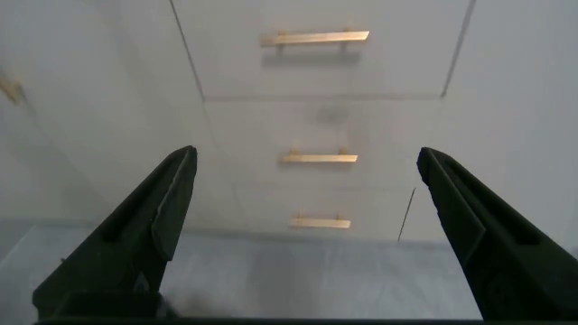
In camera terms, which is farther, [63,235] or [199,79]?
[63,235]

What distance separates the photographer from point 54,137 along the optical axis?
622mm

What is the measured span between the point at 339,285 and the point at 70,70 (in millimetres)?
745

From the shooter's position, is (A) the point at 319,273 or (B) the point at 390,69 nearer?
(B) the point at 390,69

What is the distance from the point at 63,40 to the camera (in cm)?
44.6

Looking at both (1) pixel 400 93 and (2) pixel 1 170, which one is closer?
(1) pixel 400 93

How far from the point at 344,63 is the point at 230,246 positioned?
66.8 centimetres

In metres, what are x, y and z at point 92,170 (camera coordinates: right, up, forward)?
(-0.465, -0.016, 0.693)

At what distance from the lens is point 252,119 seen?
51.4 centimetres

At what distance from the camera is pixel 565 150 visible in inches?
18.68

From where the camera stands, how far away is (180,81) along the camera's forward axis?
0.478 meters

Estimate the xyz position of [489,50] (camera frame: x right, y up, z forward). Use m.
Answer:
(0.259, 0.146, 0.376)

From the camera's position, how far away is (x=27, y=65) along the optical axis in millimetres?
491

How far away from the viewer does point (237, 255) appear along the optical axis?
868 mm

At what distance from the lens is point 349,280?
779mm

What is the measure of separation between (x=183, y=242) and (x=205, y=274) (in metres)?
0.143

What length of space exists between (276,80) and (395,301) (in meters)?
0.615

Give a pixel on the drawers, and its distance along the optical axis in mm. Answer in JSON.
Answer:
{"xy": [315, 117], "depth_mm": 491}
